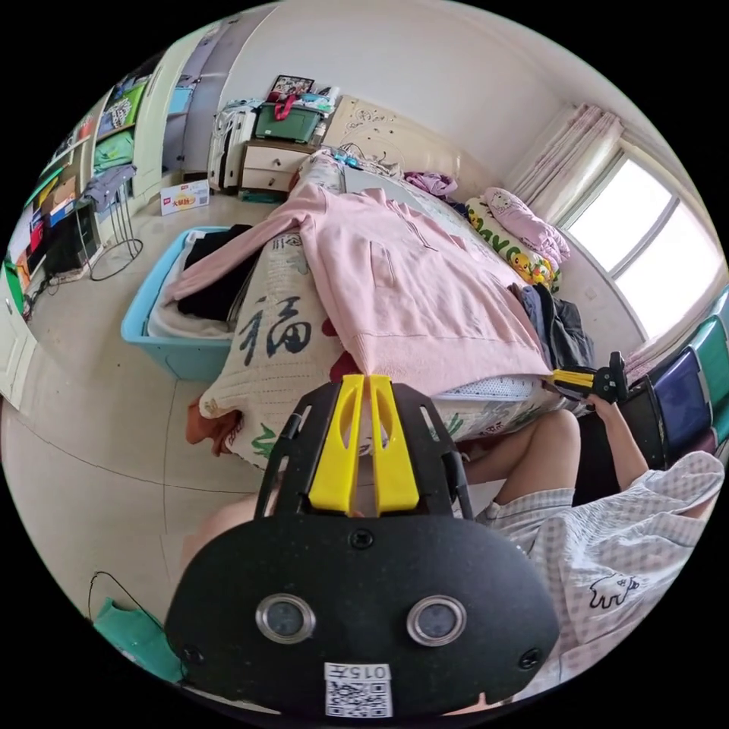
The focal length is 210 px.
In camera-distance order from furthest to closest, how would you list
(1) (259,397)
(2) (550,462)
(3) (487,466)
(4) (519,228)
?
(4) (519,228), (3) (487,466), (2) (550,462), (1) (259,397)

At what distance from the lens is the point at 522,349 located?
42.7 centimetres

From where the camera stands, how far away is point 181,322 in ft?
1.364

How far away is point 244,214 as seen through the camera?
1.153 metres

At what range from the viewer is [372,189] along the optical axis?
0.651 m

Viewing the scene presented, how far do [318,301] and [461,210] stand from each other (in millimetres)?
2184

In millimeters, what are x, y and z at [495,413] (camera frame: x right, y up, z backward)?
(292, -100, -438)

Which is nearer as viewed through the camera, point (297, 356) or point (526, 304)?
point (297, 356)

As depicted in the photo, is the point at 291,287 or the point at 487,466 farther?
the point at 487,466

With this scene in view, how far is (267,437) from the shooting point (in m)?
0.261

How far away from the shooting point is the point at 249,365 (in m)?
0.248

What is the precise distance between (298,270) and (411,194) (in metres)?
1.418

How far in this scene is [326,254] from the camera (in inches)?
12.64

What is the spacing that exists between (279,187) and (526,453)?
2216 mm

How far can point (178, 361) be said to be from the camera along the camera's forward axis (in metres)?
0.439

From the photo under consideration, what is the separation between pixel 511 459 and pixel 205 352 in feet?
2.994

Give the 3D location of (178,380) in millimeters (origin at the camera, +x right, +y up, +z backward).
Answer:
(-614, -32, -525)

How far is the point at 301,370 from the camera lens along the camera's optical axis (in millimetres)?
248

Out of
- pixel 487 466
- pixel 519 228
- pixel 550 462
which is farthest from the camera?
pixel 519 228

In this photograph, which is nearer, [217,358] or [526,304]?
[217,358]

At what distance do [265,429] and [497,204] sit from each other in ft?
7.207

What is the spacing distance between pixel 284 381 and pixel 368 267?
9.16 inches

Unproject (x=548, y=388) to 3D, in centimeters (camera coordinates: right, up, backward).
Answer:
(51.2, -5.2, -47.9)
